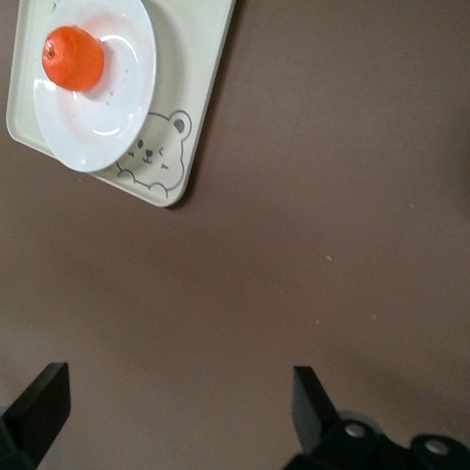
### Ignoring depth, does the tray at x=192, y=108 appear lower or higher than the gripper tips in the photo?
higher

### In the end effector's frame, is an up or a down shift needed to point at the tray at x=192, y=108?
up

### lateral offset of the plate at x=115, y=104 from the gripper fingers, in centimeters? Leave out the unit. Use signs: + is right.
-10.6

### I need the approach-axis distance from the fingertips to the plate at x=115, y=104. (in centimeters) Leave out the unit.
34.4

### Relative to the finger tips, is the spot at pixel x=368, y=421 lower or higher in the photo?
lower

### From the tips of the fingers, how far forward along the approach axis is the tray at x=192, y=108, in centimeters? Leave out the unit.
27.7

